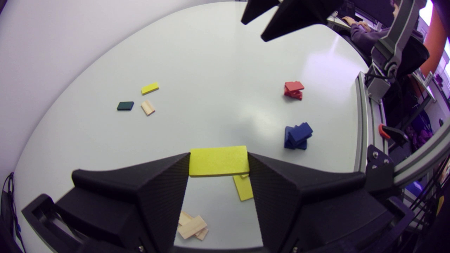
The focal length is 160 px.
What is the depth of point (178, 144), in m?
0.267
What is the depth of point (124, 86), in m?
0.367
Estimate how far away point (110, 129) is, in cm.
28.8
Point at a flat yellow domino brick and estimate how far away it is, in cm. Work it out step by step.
Position in the image: (218, 161)
Edge pixels: (217, 147), (219, 176)
Size in the image = sqrt((219 - 217)^2 + (176 - 147)^2) = 29 px
True size ≈ 2.5 cm
Depth = focal length * true size / size in the image = 160 * 2.5 / 29 = 13.8 cm
